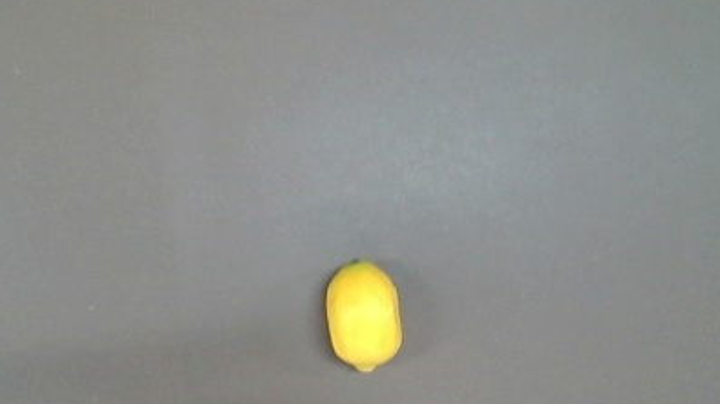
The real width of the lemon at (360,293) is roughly 2 inches.
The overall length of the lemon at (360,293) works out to 4 inches.
